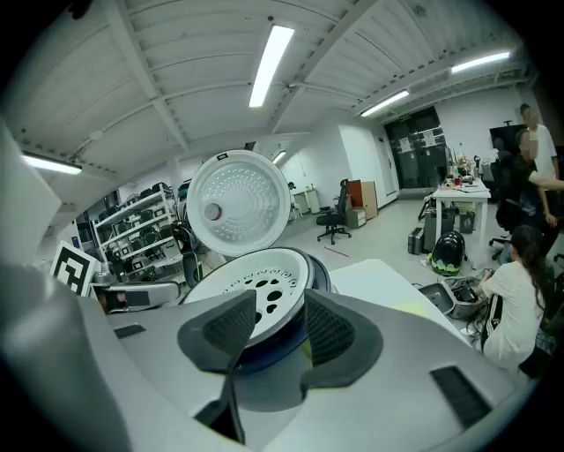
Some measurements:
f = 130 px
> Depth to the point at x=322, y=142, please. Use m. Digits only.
3.13
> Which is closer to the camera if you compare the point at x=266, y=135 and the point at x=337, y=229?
point at x=337, y=229
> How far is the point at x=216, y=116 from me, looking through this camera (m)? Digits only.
1.97
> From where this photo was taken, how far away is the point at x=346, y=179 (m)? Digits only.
2.27
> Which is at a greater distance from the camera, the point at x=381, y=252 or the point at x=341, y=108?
point at x=341, y=108
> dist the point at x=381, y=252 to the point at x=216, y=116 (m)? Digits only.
3.59
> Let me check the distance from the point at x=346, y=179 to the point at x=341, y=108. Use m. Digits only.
2.12
